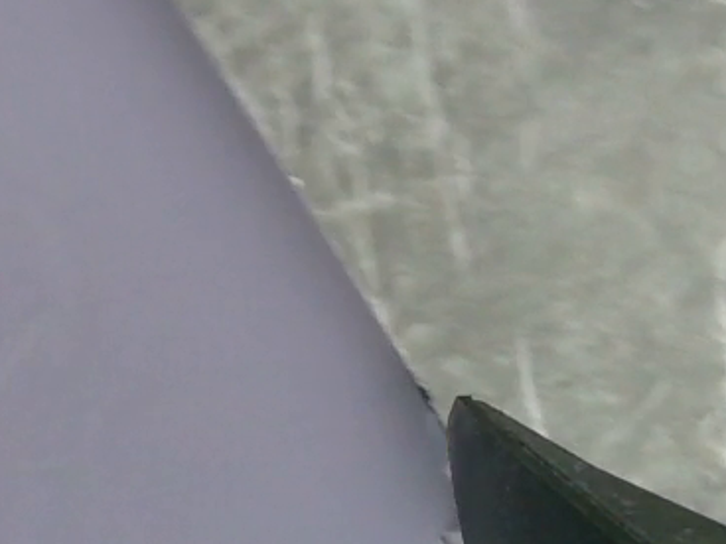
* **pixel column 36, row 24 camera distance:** 14 inches
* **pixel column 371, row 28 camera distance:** 13 inches
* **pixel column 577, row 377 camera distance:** 14 inches
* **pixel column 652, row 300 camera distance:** 12 inches
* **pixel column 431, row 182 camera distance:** 14 inches
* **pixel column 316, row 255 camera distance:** 16 inches
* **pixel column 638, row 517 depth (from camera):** 4 inches
